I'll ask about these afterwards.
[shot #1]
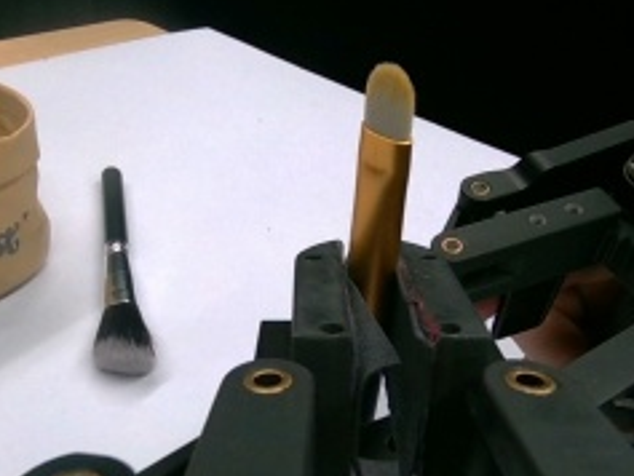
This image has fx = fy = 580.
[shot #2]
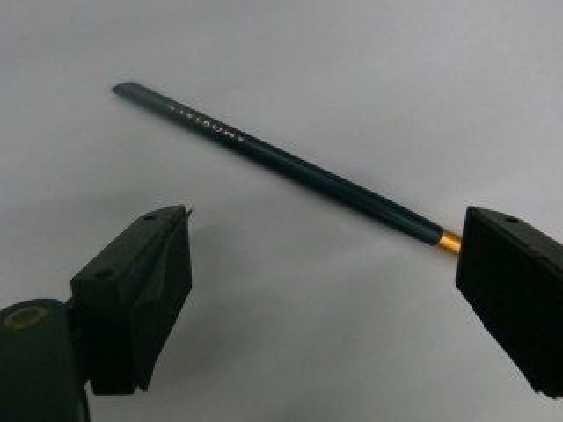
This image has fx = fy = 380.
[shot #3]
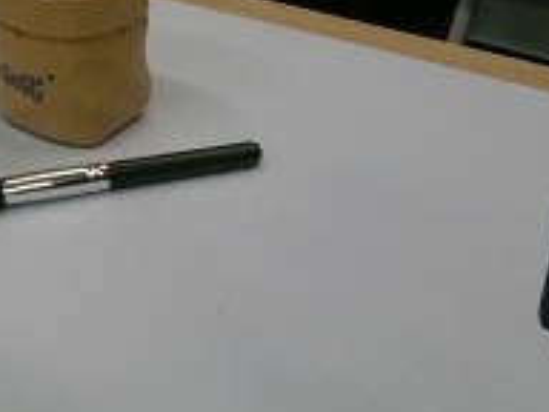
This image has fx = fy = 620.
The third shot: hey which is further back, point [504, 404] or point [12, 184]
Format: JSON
{"estimate": "point [12, 184]"}
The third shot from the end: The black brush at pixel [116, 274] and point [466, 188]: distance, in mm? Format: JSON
{"estimate_mm": 171}
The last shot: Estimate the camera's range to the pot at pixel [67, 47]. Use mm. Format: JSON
{"estimate_mm": 261}
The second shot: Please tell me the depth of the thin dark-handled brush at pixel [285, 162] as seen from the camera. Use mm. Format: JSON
{"estimate_mm": 118}
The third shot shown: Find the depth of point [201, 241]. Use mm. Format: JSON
{"estimate_mm": 252}
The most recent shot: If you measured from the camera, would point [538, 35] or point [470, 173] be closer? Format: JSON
{"estimate": "point [470, 173]"}
